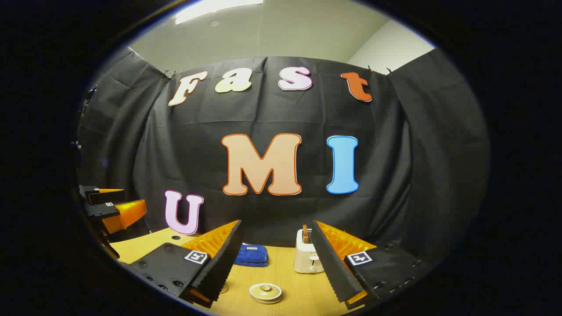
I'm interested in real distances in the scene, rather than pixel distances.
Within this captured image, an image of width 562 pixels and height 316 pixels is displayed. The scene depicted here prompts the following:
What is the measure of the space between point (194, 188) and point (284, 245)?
57.6 cm

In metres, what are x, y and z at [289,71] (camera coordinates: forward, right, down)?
(0.762, 0.053, -0.695)

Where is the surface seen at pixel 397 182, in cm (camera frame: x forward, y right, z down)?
(55.0, 61.4, 12.2)

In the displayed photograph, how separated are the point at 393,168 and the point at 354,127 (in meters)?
0.33

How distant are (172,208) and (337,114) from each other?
3.524ft

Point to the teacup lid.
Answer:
(265, 292)

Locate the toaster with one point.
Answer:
[307,256]

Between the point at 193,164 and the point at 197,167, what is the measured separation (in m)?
0.03

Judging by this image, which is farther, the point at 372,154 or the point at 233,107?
the point at 233,107

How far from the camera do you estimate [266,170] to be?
63.9cm

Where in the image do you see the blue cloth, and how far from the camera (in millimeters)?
(252,255), 468 millimeters

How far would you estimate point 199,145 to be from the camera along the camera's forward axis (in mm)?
639

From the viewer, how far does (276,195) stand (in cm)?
63.7

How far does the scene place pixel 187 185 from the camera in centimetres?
62.5

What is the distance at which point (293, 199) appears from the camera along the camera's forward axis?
635 mm

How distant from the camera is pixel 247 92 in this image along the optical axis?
0.69m

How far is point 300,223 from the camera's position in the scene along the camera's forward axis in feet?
2.05

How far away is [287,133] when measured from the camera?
65.2cm

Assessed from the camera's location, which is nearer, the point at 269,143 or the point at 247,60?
the point at 269,143
